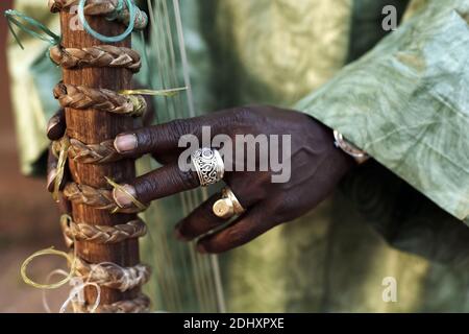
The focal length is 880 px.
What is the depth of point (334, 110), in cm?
71.4
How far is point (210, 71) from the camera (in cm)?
89.3
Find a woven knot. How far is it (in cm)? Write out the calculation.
Position in the image: (99, 99)
Opposite edges: (53, 92), (146, 108)
Apparent size = √((146 − 53)² + (108 − 92)²) = 94 px
Physical size ≈ 6.5 cm
Depth = focal length × physical size ÷ apparent size = 880 × 6.5 ÷ 94 = 60.9 cm
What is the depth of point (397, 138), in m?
0.710
